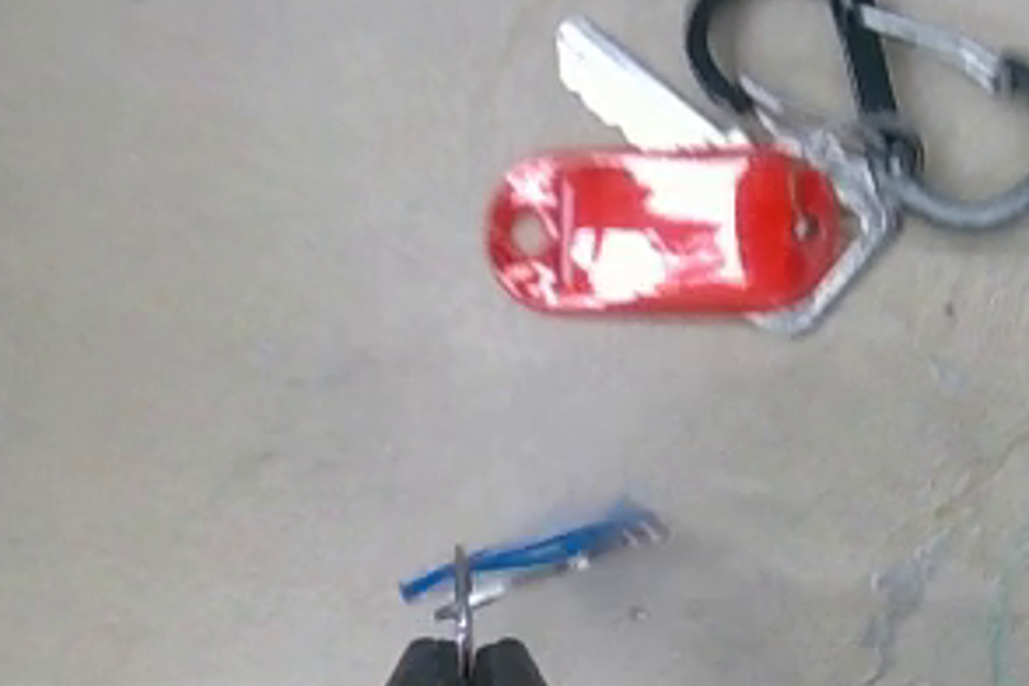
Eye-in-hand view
Q1. Tell me: right or left, which way does the red-tagged key have to move to be centred across the width of the photo?
A. left
B. right
A1. A

Q2. I'm curious, is the red-tagged key narrower than 0.05 m?
A. No
B. Yes
A2. B

